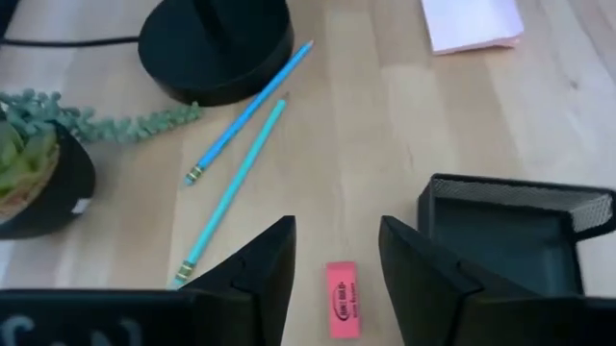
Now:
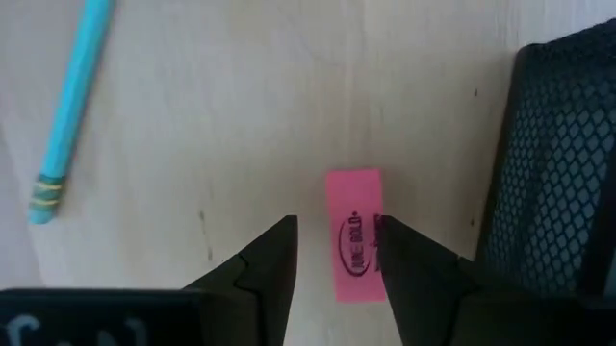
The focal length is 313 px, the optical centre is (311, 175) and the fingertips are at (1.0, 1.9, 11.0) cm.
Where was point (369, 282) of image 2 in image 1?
[351, 324]
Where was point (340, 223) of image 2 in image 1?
[334, 289]
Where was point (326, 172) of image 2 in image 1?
[325, 263]
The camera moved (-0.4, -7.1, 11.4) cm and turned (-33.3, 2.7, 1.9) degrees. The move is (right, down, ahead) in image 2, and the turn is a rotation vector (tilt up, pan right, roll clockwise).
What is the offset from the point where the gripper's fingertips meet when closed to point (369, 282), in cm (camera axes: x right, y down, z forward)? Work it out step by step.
In image 1: (351, 324)
Lens distortion: small
Without the rotation = (351, 324) rotated by (33.3, -2.7, -1.9) degrees = (334, 131)
Parallax in y = 131 − 282 = -151 px
Pixels from centre = 131 − 175 = -44 px
Depth = (focal length × move down − pixels from centre × move ahead) / parallax = (313 × (-7.1) − (-44) × 11.4) / (-151) = (-2222.3 − (-501.6)) / (-151) = -1720.7 / (-151) = 11.4 cm
Right of the camera = (x − centre x) × depth / focal length = (369 − 311) × 11.4 / 313 = 2.1 cm
Down from the camera = (y − centre y) × depth / focal length = (282 − 175) × 11.4 / 313 = 3.9 cm
Offset = (right, down, depth) − fingertips = (2.1, 3.9, 11.4) − (1.0, 1.9, 11.0) = (1.1, 2.0, 0.4) cm
If I closed now, would that point be between the fingertips? no
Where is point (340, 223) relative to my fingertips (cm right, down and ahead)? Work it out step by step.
In image 1: (334, 289)
Lens distortion: small
Without the rotation = (334, 289) rotated by (33.3, -2.7, -1.9) degrees = (319, 100)
Parallax in y = 100 − 223 = -123 px
Pixels from centre = 100 − 175 = -75 px
Depth = (focal length × move down − pixels from centre × move ahead) / parallax = (313 × (-7.1) − (-75) × 11.4) / (-123) = (-2222.3 − (-855)) / (-123) = -1367.3 / (-123) = 11.1 cm
Right of the camera = (x − centre x) × depth / focal length = (340 − 311) × 11.1 / 313 = 1.0 cm
Down from the camera = (y − centre y) × depth / focal length = (223 − 175) × 11.1 / 313 = 1.7 cm
Offset = (right, down, depth) − fingertips = (1.0, 1.7, 11.1) − (1.0, 1.9, 11.0) = (0.0, -0.2, 0.1) cm
If I closed now, would that point be between the fingertips? yes
